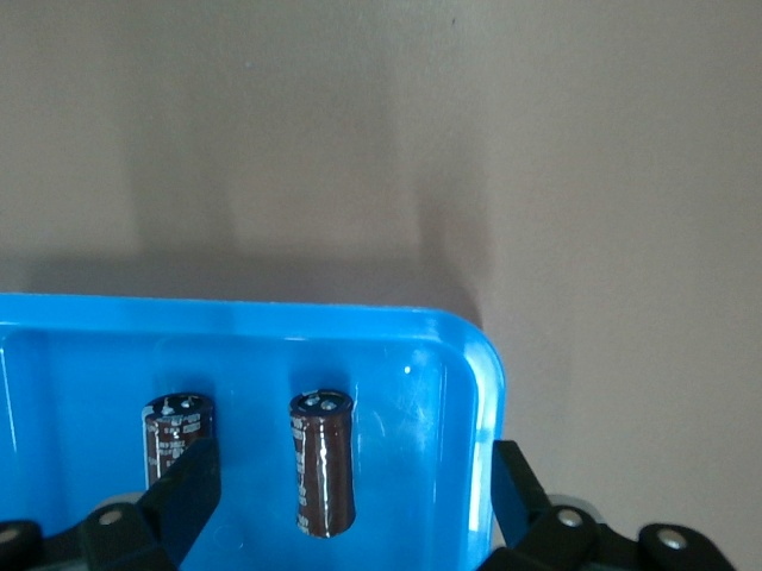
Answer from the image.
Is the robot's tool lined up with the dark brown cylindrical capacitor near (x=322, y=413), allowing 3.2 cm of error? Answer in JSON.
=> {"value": true}
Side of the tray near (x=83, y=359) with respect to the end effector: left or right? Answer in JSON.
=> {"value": "left"}
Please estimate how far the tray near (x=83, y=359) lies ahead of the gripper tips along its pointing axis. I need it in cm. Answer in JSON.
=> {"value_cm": 6.3}
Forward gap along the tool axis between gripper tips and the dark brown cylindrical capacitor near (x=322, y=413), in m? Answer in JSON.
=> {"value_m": 0.040}
